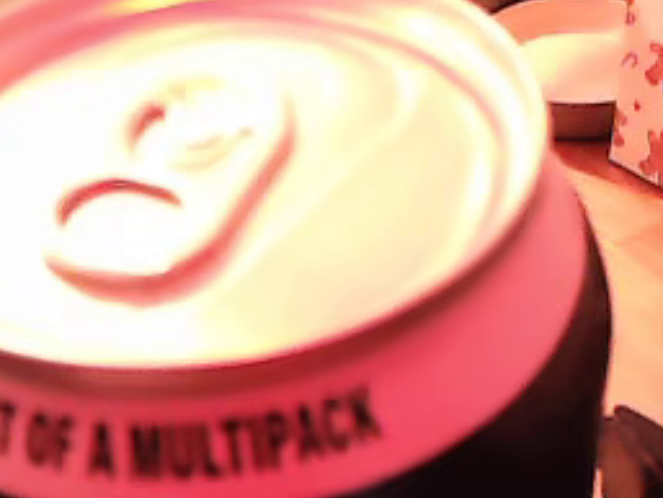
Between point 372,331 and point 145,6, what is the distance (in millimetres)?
50

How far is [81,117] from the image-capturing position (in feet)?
0.343

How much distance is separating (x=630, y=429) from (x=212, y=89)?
0.195 ft

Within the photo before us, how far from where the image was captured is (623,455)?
0.130 metres

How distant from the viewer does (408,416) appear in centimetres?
8.3

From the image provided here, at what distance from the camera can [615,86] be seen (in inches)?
26.45

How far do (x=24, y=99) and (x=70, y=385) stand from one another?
3.7 centimetres

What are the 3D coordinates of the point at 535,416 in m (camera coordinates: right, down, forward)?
(0.015, 0.013, 0.090)

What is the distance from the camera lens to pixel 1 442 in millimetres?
83

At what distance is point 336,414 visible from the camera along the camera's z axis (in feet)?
0.268

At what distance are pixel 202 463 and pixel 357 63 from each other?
0.141 feet

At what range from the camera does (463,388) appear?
8.6 cm

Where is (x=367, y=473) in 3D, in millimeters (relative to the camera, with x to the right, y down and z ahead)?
(2, 16, 82)

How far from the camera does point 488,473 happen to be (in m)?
0.088

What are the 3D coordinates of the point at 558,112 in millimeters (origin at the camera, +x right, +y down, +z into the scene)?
(128, -78, 669)

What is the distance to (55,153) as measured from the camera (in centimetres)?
10.1
